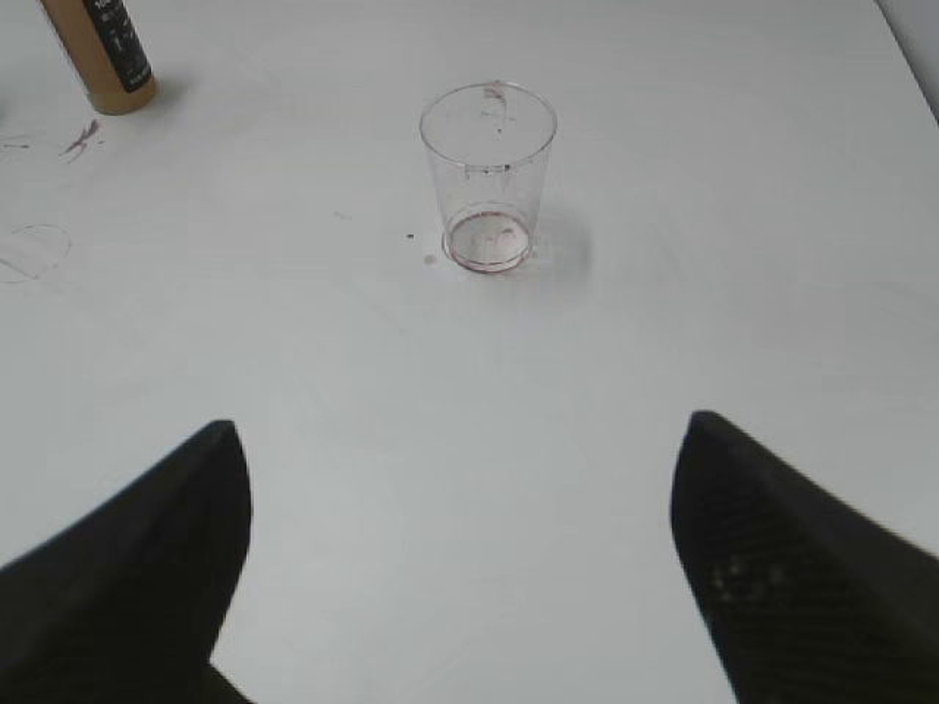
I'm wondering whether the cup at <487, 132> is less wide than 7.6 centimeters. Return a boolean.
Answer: true
